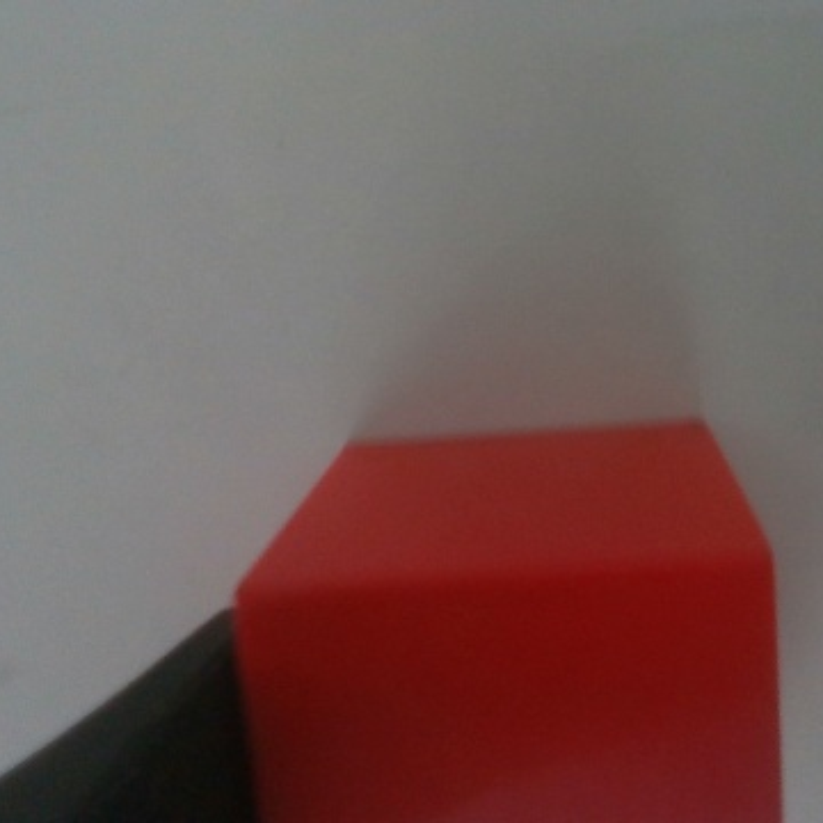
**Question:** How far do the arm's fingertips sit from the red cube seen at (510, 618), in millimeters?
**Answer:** 24

